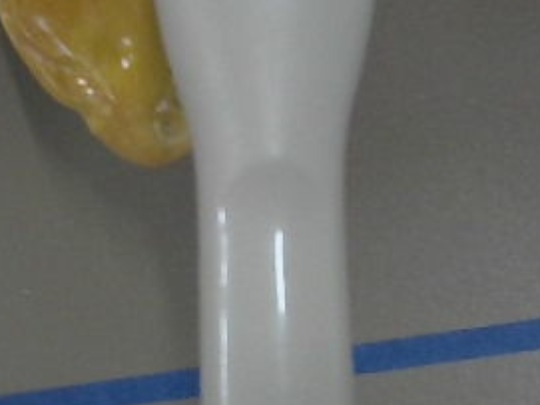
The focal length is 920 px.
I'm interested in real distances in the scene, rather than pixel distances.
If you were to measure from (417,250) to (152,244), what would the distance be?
0.08m

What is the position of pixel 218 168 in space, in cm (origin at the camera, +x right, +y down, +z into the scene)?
(-0.7, -0.5, 13.2)

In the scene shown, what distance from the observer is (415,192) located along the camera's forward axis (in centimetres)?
26.0

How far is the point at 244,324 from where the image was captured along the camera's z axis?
0.421 feet

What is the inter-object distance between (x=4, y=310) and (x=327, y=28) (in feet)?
0.58

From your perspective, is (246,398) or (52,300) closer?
(246,398)

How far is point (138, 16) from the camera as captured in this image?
18.7cm

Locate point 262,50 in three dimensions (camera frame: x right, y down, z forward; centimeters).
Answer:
(-0.1, -2.1, 13.0)

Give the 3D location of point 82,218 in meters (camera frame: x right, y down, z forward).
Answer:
(-0.054, 0.005, 0.263)

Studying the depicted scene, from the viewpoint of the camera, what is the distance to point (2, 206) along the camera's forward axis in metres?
0.26

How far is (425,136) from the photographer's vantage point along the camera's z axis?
25.5cm

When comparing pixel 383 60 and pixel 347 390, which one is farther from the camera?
pixel 383 60

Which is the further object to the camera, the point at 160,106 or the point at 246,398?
the point at 160,106

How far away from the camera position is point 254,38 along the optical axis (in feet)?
0.42

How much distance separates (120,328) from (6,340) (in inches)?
1.41

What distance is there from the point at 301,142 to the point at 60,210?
148 mm

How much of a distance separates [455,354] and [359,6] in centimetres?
16.3

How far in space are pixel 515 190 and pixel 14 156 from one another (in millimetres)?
140

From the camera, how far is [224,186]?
0.430ft

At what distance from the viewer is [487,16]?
24.4cm

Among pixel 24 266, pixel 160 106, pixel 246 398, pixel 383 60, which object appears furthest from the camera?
pixel 24 266

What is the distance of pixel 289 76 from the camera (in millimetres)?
130

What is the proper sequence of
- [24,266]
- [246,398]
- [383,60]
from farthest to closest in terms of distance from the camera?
[24,266]
[383,60]
[246,398]
